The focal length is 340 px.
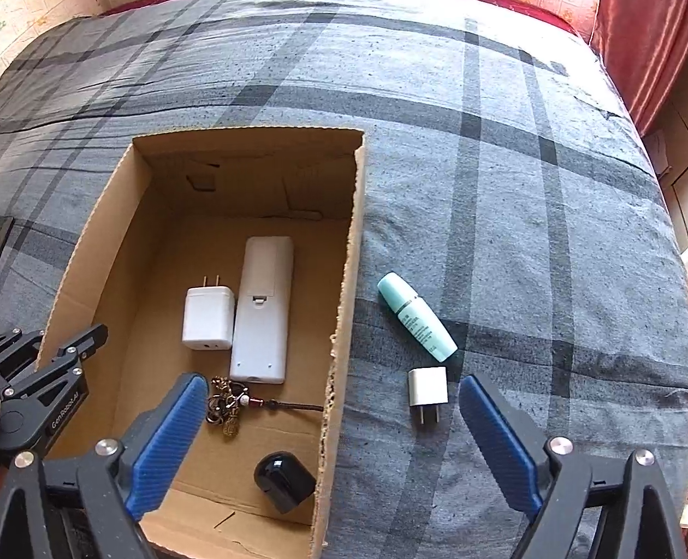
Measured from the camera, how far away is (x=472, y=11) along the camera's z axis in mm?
548

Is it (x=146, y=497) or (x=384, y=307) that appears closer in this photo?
(x=146, y=497)

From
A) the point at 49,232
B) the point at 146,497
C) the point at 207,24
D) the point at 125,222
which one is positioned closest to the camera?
the point at 146,497

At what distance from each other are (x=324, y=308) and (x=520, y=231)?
22.3 cm

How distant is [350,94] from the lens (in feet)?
1.385

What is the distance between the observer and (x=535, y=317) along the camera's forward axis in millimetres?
282

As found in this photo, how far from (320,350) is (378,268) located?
0.092 meters

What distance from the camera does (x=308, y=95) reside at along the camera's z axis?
0.423m

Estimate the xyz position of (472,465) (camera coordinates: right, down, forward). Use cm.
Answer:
(10.7, 15.3, 23.2)

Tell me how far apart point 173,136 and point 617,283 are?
479mm

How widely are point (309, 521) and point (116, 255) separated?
0.273 metres

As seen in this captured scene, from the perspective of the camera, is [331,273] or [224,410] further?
[331,273]

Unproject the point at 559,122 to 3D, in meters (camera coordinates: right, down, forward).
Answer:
(0.343, -0.249, 0.409)

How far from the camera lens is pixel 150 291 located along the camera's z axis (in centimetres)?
30.3

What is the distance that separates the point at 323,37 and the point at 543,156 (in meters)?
0.432

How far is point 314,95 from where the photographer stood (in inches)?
16.65

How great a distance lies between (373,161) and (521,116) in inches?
10.14

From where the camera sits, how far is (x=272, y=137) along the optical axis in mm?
244

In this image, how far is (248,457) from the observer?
9.46 inches

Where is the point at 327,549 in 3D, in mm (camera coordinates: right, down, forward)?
(-11, 214, 202)

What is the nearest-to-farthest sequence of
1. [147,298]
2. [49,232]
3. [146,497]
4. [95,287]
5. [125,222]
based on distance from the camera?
[146,497]
[95,287]
[125,222]
[147,298]
[49,232]

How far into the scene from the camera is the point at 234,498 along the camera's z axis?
0.738ft
